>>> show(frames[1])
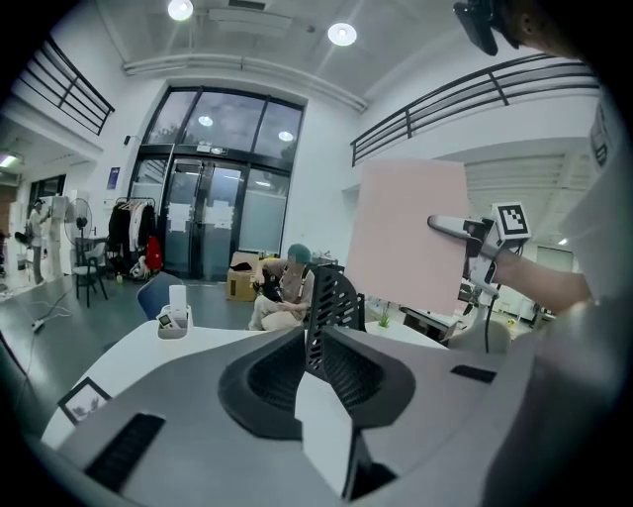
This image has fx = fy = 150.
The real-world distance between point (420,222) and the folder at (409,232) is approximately 0.03 meters.
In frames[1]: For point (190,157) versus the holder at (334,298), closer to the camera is the holder at (334,298).
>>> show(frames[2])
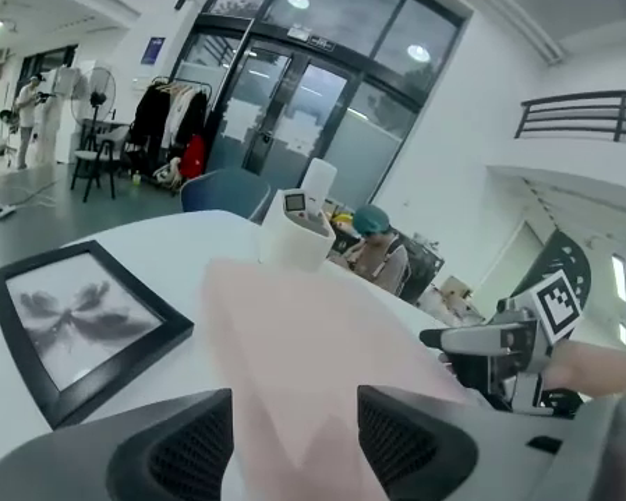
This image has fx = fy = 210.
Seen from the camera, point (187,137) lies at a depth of 2.36 meters.
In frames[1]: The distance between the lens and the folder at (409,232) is 0.28 meters.
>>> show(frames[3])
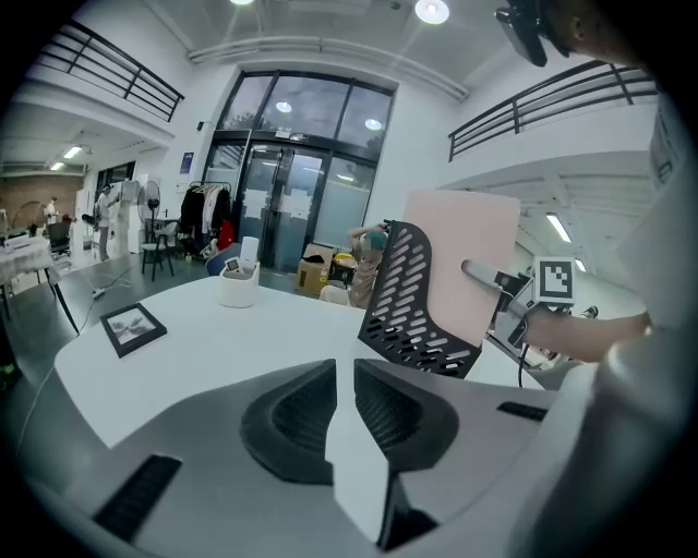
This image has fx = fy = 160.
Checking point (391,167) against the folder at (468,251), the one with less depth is the folder at (468,251).
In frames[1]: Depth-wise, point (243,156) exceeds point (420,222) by 2.34 meters.
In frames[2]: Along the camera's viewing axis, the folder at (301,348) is 0.19 meters out.
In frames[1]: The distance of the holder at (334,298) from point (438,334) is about 2.02 meters.
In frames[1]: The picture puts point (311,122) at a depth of 2.78 meters.
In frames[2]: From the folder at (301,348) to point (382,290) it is 0.37 meters.
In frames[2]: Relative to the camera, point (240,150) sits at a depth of 2.87 meters.
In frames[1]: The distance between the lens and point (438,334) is 1.36 meters.
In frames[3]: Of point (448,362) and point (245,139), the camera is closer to point (448,362).
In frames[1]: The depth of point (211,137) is 2.32 meters.
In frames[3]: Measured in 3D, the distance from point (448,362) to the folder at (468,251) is 0.21 meters.
